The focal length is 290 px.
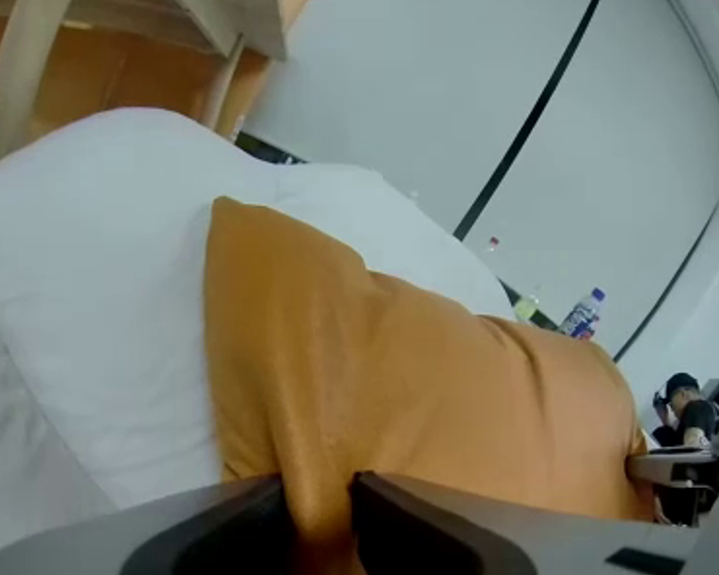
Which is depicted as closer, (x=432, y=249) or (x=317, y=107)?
(x=432, y=249)

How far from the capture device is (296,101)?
971 millimetres

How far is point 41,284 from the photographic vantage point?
3.38 inches

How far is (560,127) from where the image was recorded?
1.129 meters

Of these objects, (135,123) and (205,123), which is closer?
(135,123)

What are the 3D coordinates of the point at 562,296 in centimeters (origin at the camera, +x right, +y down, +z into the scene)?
(108.5, 1.8, 146.2)

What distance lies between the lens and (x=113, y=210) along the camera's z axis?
0.396 feet

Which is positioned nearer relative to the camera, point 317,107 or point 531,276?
point 317,107

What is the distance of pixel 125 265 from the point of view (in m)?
0.114

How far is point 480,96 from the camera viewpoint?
105.4 cm

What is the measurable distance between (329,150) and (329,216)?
874mm

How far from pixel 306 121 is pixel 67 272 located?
1083 millimetres

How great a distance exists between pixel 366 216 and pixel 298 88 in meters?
0.907

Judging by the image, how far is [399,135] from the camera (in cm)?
107.2

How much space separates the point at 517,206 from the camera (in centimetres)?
123.9

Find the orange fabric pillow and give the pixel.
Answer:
[424, 387]

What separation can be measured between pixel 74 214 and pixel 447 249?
0.415m

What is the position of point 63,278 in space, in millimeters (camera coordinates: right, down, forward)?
(-129, -9, 93)
